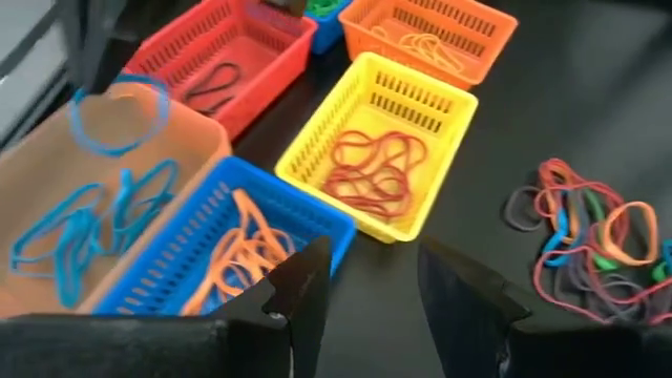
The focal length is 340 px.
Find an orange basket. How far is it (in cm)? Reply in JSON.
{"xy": [431, 33], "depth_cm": 40.0}
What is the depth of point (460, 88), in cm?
31.4
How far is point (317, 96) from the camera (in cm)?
36.2
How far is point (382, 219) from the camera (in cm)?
29.6
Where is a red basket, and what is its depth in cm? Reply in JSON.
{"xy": [226, 57], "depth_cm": 37.5}
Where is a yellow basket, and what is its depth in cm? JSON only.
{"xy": [378, 148], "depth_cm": 32.9}
